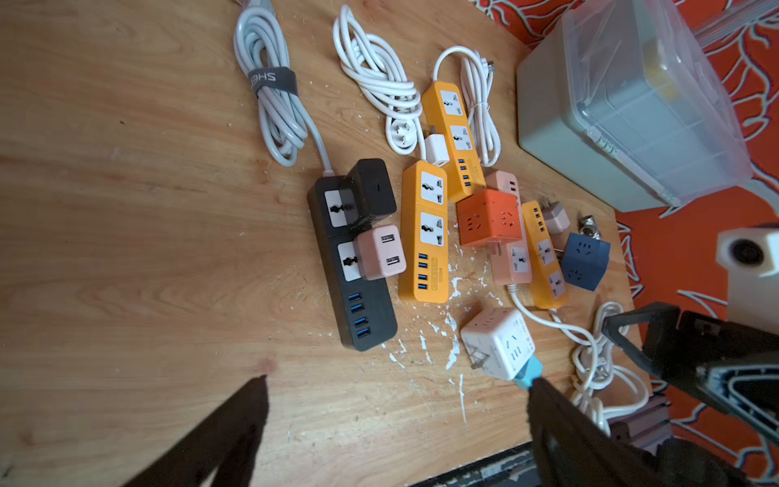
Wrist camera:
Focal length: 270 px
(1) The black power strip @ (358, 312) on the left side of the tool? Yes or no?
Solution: Yes.
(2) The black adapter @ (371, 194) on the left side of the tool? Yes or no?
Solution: Yes.
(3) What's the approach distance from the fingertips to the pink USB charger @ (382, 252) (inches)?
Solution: 5.3
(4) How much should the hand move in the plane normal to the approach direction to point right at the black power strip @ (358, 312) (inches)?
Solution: left 1.3, down 3.3
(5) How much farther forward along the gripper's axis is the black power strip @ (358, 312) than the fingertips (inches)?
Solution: 5.2
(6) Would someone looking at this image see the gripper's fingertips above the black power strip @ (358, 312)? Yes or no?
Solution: No.
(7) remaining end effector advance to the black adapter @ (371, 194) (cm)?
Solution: 15.8
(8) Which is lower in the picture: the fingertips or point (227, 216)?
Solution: The fingertips.
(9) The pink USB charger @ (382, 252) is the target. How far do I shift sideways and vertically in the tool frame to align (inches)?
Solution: left 0.4, down 1.0
